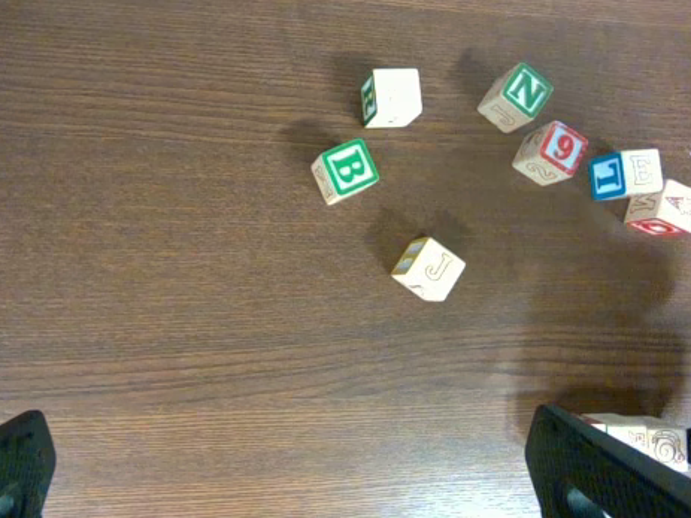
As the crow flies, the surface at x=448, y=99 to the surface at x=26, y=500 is 14.0 in.
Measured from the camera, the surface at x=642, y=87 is 16.3 in away.
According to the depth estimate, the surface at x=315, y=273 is 13.1 in from the camera.
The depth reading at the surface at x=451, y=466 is 13.6 in.
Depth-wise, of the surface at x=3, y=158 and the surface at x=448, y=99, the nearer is the surface at x=3, y=158.
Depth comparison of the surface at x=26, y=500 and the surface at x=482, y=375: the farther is the surface at x=482, y=375.
